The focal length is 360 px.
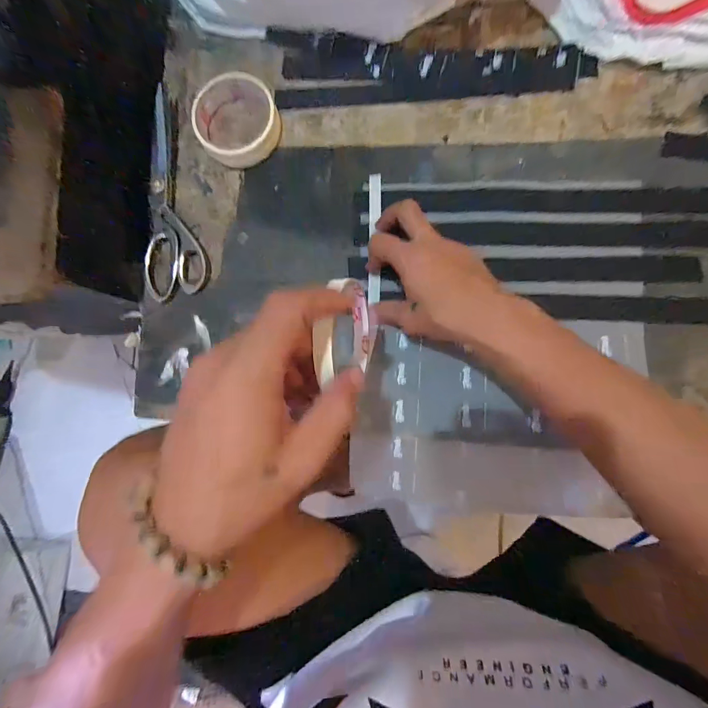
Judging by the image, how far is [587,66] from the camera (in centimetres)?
37.0

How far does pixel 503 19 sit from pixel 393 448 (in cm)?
45.8

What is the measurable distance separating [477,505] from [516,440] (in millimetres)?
438

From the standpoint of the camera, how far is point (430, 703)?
0.720ft

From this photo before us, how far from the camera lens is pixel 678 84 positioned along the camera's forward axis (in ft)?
1.170

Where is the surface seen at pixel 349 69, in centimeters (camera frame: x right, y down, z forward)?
(-0.5, -31.1, 39.8)

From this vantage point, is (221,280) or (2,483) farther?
(2,483)

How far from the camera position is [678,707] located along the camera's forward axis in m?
0.190

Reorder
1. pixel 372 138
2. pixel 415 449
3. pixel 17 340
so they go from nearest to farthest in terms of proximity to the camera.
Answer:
pixel 415 449 → pixel 372 138 → pixel 17 340

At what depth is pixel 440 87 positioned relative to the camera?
39.0 cm

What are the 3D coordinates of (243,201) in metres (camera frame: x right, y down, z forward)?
(-0.122, -0.169, 0.405)

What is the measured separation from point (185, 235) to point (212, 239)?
0.089 feet

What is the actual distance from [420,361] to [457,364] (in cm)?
3.5

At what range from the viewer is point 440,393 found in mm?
350

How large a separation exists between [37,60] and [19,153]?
0.096 m

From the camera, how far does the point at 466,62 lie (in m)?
0.386

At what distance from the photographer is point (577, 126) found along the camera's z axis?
370 millimetres

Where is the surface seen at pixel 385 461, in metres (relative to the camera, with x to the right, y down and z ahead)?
(0.031, 0.107, 0.360)

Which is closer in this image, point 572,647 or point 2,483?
point 572,647

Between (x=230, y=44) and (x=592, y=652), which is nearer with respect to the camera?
(x=592, y=652)

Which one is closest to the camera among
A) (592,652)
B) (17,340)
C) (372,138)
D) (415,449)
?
(592,652)

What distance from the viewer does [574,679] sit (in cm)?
22.0

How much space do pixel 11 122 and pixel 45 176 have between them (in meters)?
0.050
